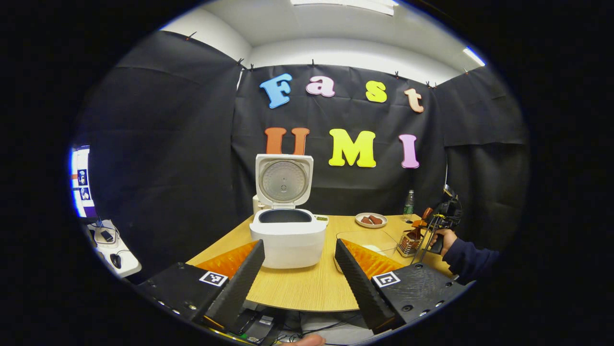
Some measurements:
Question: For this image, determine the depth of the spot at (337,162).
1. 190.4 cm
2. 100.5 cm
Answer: 2

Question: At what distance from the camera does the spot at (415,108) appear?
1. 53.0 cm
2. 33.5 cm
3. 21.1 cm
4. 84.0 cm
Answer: 4

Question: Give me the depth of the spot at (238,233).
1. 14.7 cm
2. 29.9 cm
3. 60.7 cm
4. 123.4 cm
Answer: 3

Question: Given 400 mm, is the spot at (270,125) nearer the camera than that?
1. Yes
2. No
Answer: 2

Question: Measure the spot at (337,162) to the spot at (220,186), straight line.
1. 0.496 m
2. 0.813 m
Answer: 2

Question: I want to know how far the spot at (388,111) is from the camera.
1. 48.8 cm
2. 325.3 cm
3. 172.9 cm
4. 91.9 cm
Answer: 4

